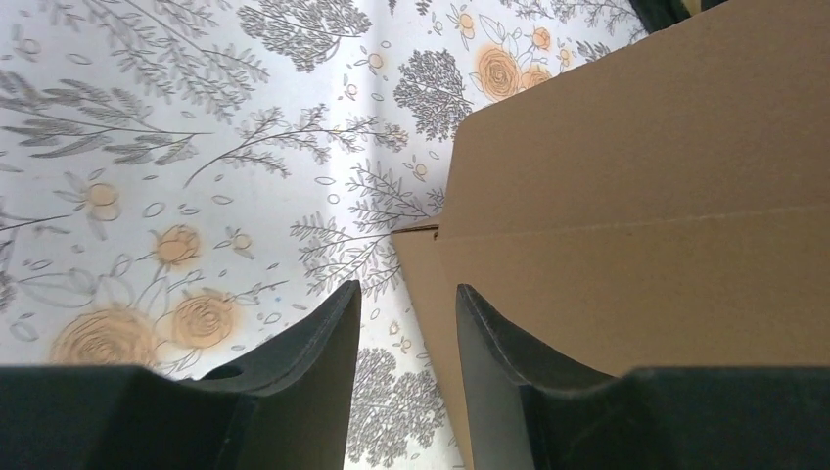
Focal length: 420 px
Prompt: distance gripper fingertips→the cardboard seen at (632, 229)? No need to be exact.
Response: 7 cm

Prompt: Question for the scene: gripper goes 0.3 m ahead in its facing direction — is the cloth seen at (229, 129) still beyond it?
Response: no

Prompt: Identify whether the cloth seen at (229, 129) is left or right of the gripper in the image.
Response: left

